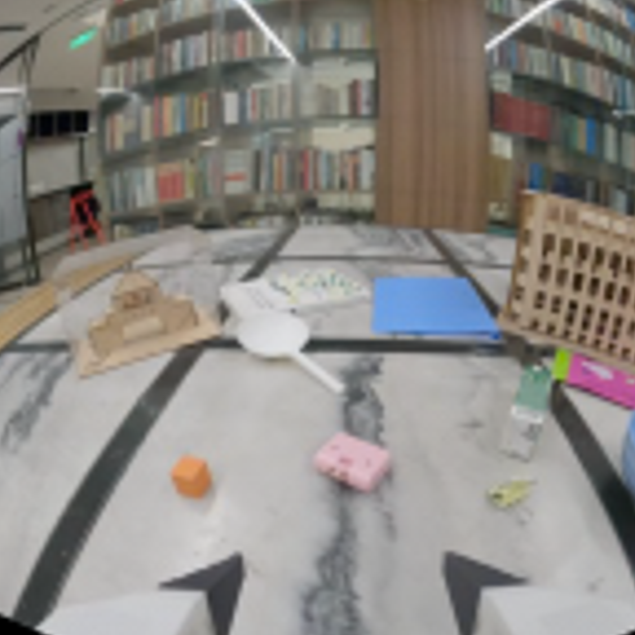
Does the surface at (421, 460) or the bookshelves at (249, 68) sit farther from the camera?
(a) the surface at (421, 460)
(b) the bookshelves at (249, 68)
b
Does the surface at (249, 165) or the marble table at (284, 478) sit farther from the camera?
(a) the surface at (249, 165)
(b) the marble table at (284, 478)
a
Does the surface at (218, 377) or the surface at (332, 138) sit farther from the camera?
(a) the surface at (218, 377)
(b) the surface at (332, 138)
b
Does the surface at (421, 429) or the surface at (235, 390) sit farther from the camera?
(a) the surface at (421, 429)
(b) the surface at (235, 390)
b
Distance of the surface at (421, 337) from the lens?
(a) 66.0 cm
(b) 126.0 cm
a
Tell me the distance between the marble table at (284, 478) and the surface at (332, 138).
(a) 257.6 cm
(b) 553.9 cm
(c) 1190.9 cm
a
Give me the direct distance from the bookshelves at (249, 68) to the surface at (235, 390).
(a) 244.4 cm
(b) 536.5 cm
a
